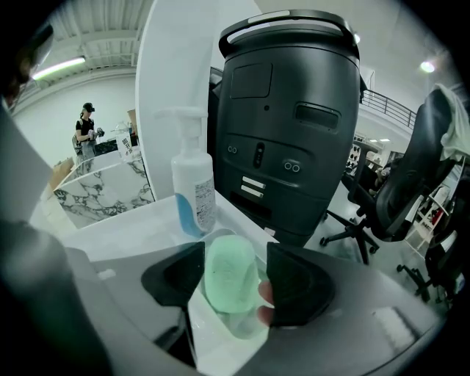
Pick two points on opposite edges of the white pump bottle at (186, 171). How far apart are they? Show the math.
Actual size: about 4.4 cm
Opposite edges: (172, 175), (212, 166)
Apparent size = sqrt((212 - 172)^2 + (175 - 166)^2) = 41 px
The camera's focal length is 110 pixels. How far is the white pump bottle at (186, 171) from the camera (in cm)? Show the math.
Distance from the camera = focal length * actual size / apparent size = 110 * 4.4 / 41 = 11.8 cm
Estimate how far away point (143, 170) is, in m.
0.411
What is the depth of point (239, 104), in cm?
33.1
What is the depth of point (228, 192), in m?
0.512
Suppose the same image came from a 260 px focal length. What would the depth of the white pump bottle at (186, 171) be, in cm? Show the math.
Distance from the camera = focal length * actual size / apparent size = 260 * 4.4 / 41 = 27.9 cm
